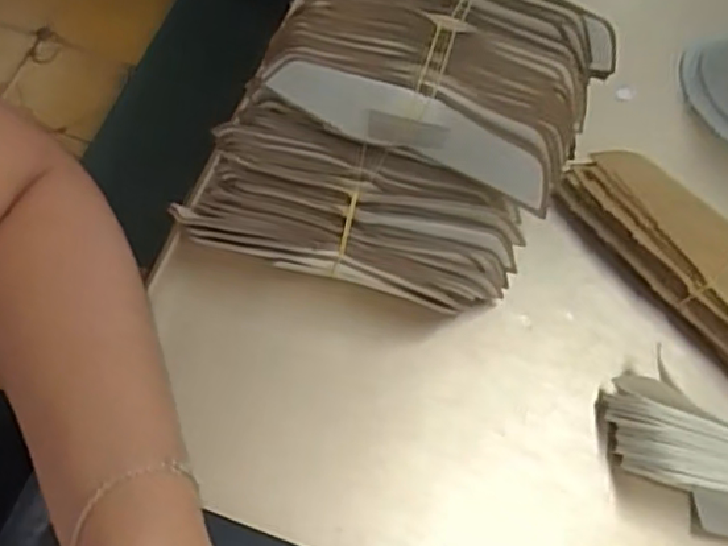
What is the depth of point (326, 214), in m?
0.497
